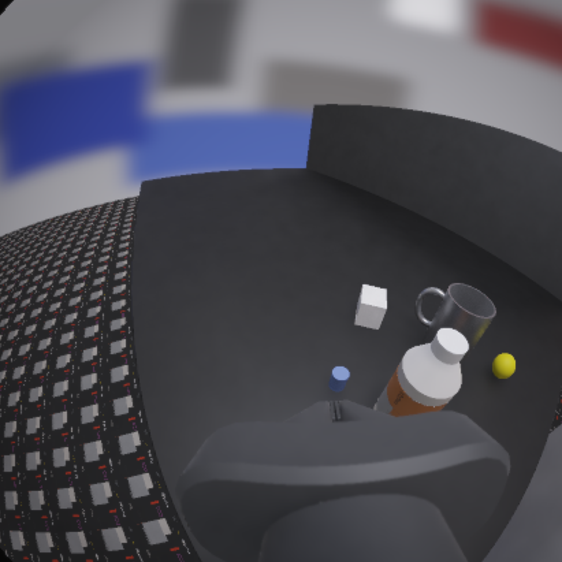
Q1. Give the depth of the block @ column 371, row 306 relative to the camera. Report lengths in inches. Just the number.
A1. 13.4

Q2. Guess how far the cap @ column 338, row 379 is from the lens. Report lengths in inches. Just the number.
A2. 10.1

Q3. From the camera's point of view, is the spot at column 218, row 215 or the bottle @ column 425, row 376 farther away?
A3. spot at column 218, row 215

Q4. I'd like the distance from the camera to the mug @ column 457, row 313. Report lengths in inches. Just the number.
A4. 10.3

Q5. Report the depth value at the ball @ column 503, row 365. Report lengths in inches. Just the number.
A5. 9.7

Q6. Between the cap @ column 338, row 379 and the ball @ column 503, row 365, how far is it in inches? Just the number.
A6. 9.9

